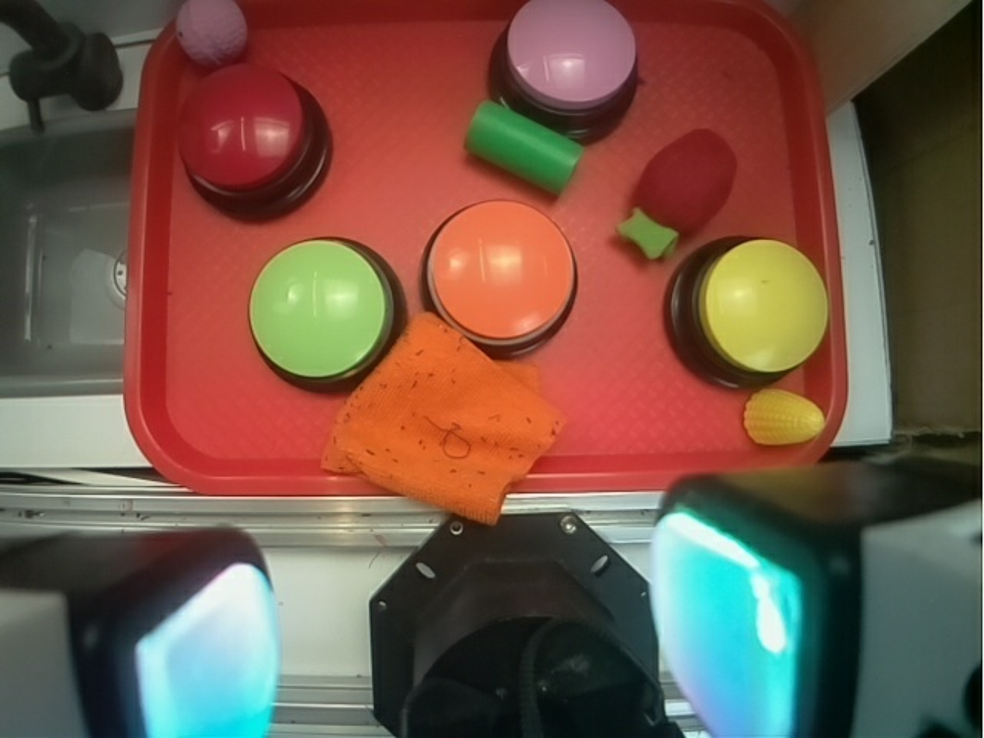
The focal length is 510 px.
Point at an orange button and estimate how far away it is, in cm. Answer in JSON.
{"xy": [501, 269], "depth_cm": 26.9}
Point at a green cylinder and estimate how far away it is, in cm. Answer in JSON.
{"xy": [525, 146], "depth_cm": 27.3}
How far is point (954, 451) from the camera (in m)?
0.278
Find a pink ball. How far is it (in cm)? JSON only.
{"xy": [209, 26], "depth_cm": 27.7}
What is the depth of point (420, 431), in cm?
27.2
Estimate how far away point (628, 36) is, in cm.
26.7
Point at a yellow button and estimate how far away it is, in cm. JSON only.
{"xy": [763, 305], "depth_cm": 26.3}
